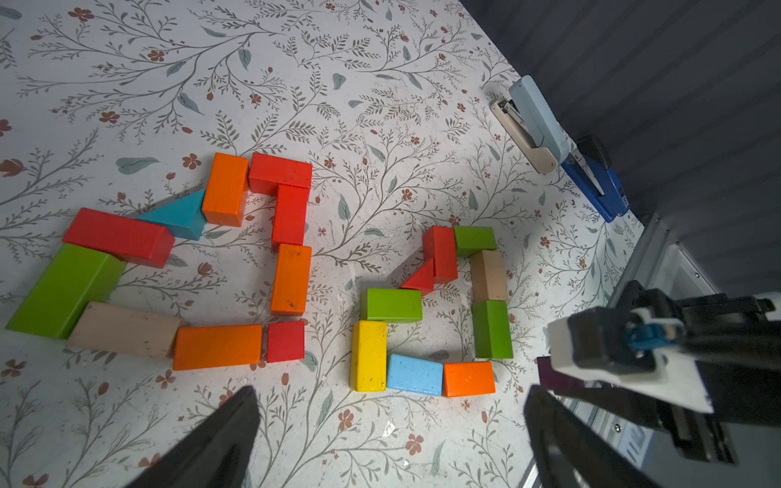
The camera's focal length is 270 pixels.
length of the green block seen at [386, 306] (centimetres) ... 6.4
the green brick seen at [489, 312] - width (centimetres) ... 4.1
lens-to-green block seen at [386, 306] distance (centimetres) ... 27.4
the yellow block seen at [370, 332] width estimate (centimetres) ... 3.2
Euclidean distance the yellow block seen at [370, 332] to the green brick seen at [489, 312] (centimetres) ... 14.6
